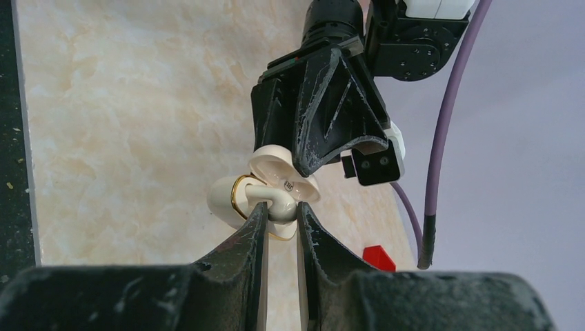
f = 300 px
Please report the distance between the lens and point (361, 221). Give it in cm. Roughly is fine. 58
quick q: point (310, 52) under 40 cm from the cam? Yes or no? Yes.
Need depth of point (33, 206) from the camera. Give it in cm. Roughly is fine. 21
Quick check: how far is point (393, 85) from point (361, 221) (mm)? 388
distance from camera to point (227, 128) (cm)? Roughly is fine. 38
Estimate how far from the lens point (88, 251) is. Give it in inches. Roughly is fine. 9
